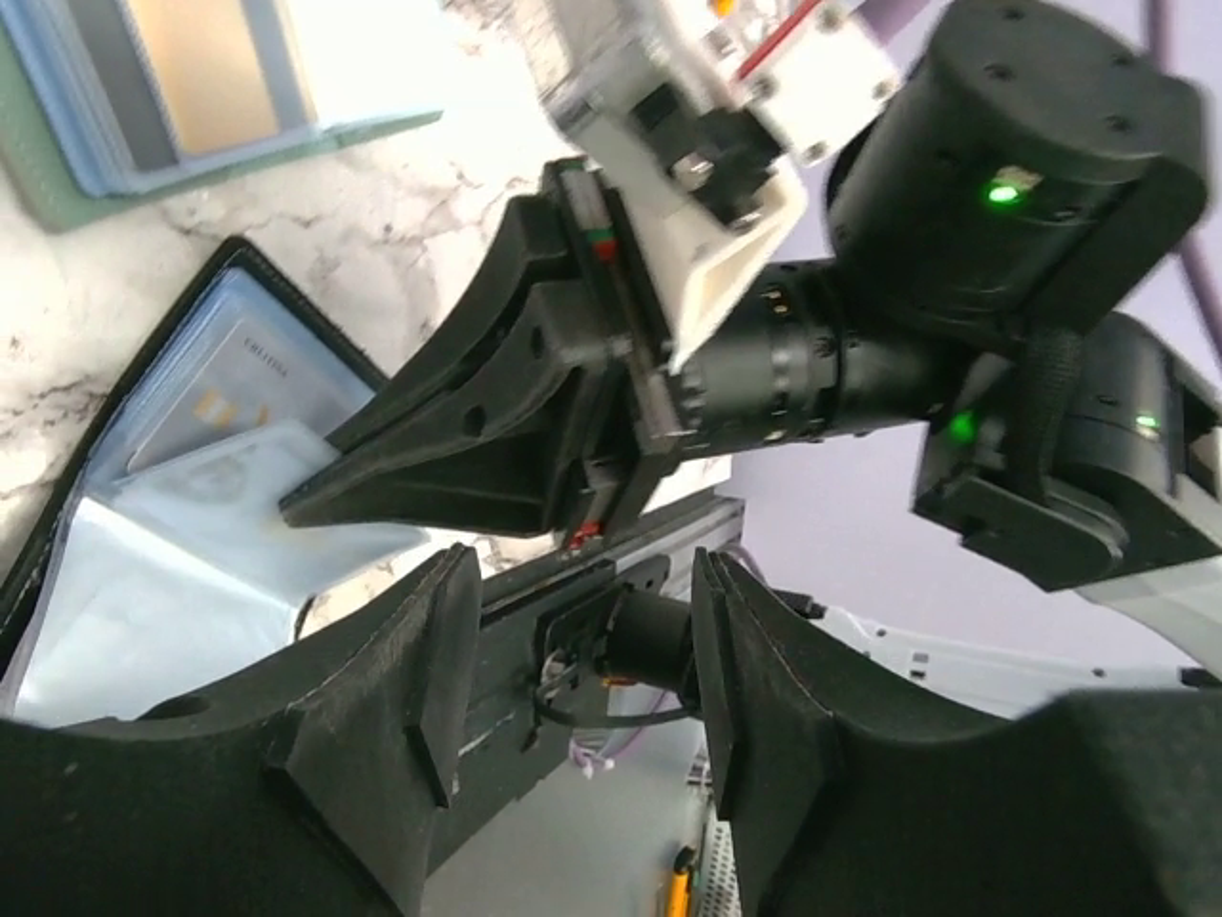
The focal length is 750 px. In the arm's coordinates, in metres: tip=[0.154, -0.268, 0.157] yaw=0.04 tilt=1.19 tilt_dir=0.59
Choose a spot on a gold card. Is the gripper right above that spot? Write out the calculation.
Gold card: pixel (210, 81)
Spot straight below the gripper: (130, 460)
Gap right in the picture ≈ 0.037 m
Gap up in the picture ≈ 0.098 m
Picture right, in the arm's axes = (cos(yaw), sin(yaw)) = (cos(0.04), sin(0.04)) = (0.999, 0.040)
Picture up, in the arm's axes = (-sin(yaw), cos(yaw)) = (-0.040, 0.999)
Move = gap right · picture right + gap up · picture up = 0.037 · (0.999, 0.040) + 0.098 · (-0.040, 0.999) = (0.033, 0.099) m
New position = tip + move = (0.154, -0.268) + (0.033, 0.099) = (0.187, -0.169) m
Length of the move = √(0.033² + 0.099²) = 0.104 m
Lined up (within 0.02 m)? 0.104 ≥ 0.02, so no
